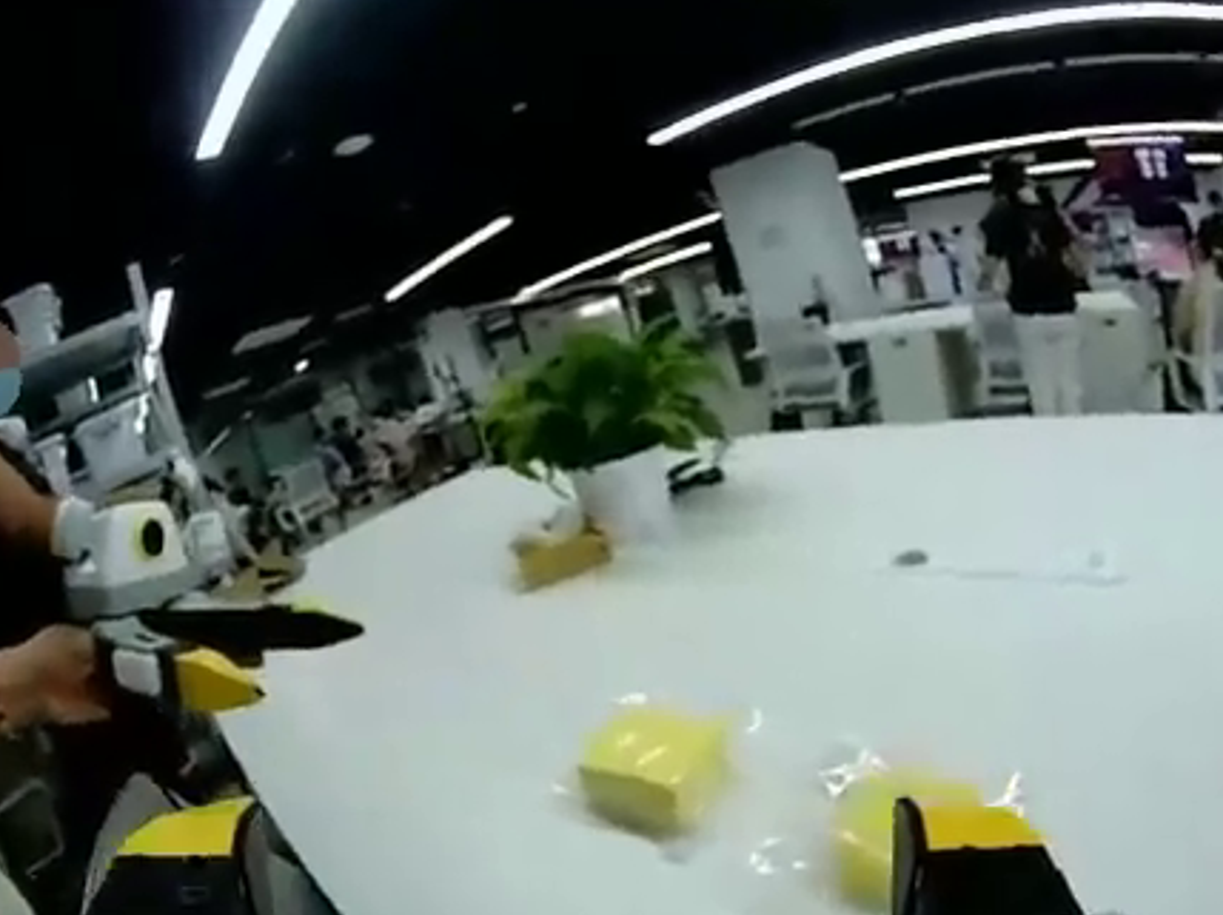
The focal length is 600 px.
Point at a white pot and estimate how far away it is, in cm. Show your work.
Location: (625, 500)
Endpoints: (589, 515), (667, 489)
Size in the image = sqrt((667 - 589)^2 + (515 - 489)^2) = 82 px
Real size ≈ 12.3 cm
Depth = focal length * real size / size in the image = 600 * 12.3 / 82 = 90.0 cm
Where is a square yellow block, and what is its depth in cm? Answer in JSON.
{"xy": [651, 768], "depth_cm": 36.7}
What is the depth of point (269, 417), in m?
5.126
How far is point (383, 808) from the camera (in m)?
0.466
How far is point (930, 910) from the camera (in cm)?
6.5
